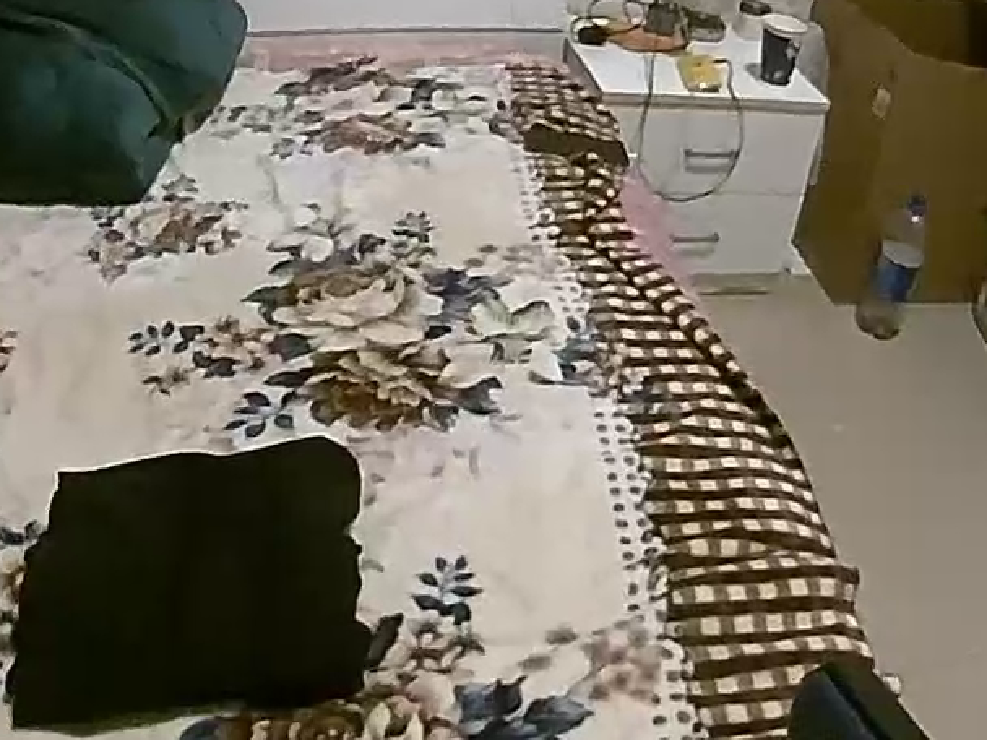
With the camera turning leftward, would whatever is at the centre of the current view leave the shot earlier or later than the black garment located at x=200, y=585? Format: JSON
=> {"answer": "earlier"}
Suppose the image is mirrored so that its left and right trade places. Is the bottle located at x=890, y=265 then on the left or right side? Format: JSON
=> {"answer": "left"}
